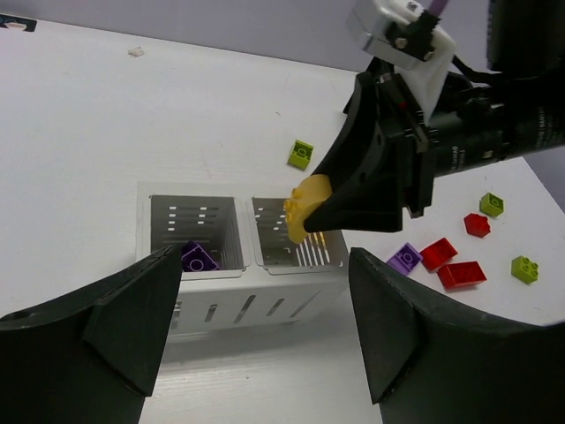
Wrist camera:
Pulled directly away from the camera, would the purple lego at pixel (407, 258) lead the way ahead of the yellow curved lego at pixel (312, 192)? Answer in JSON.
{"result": "yes"}

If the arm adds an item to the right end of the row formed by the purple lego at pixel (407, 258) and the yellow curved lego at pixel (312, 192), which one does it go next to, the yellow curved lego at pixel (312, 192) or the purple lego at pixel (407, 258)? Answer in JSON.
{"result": "the purple lego"}

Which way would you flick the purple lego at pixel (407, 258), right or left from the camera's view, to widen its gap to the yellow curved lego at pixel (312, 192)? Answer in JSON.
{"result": "right"}

